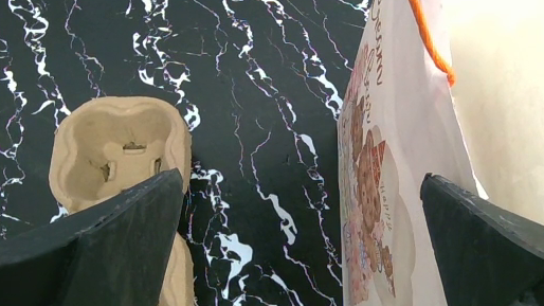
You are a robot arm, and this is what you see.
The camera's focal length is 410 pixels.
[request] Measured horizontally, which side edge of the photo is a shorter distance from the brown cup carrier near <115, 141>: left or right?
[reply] left
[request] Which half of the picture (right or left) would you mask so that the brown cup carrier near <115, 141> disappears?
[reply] left
